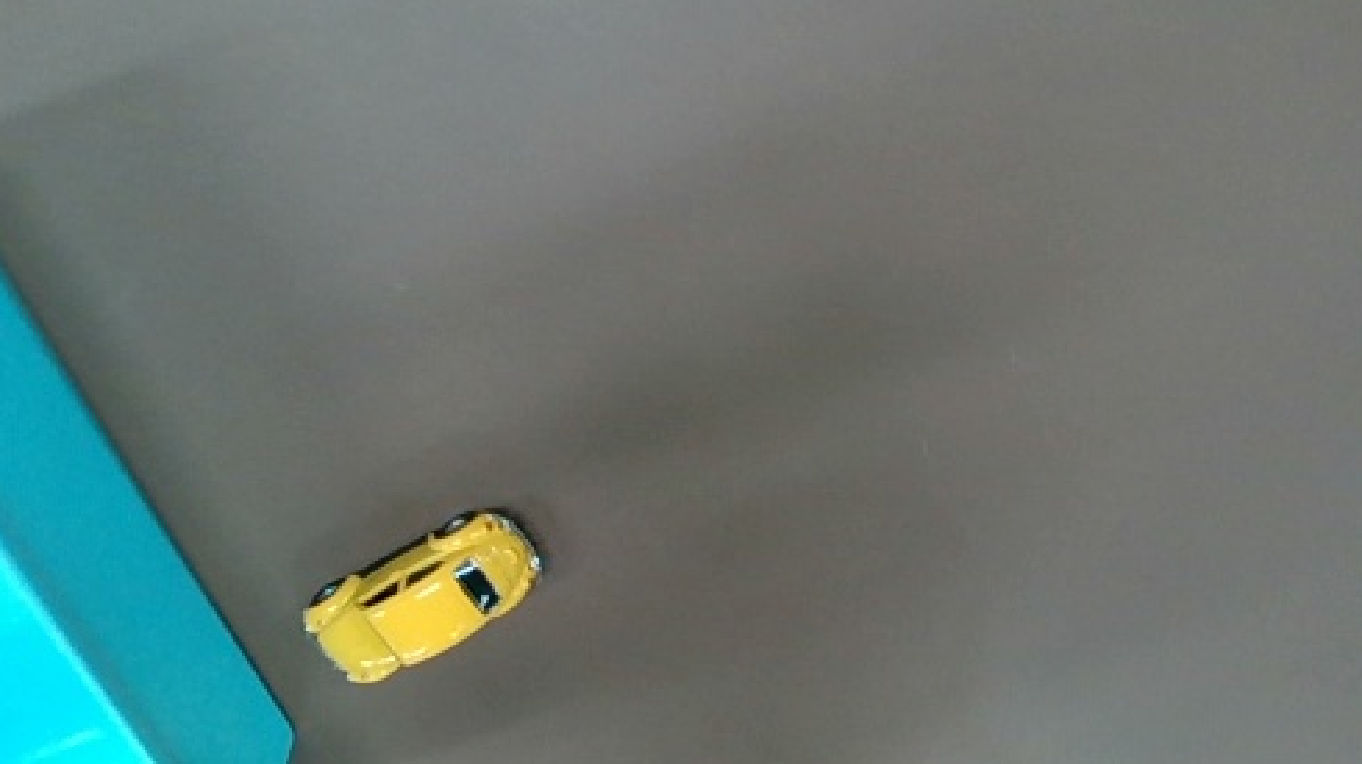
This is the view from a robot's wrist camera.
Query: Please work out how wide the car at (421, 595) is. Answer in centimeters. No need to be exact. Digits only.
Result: 5
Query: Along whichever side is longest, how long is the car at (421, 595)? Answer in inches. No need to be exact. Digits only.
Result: 4
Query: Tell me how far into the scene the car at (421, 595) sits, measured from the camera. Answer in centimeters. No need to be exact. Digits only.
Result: 44
